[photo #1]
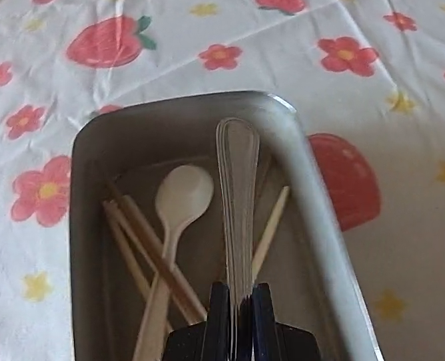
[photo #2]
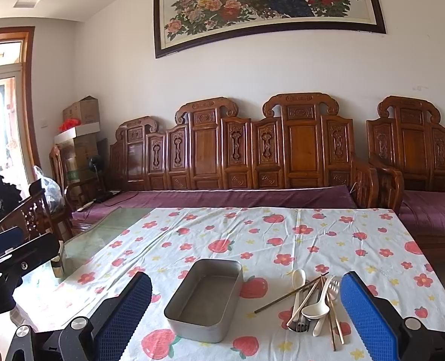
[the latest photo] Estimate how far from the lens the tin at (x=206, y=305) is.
46.1 centimeters
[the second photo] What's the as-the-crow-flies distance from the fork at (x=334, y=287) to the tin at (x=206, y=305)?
29.3 centimeters
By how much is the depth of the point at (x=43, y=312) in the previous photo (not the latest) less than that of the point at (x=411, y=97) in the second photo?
94.5 centimeters
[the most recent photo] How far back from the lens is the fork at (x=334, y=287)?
43.3 centimeters
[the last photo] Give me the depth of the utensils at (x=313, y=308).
38.9 centimeters
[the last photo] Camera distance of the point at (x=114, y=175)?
210.1 centimeters
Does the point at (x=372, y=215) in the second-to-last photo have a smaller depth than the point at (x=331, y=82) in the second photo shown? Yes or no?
Yes
